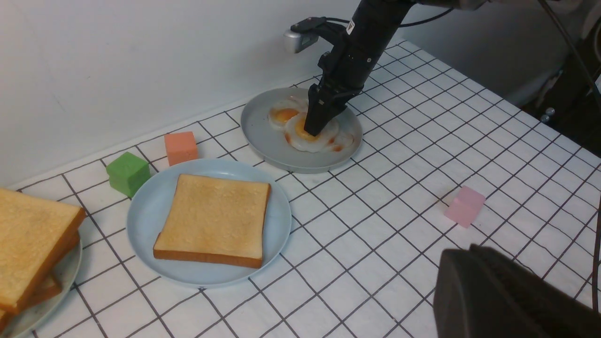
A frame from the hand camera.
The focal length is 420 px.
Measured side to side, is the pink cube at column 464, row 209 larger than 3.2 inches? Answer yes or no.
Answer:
No
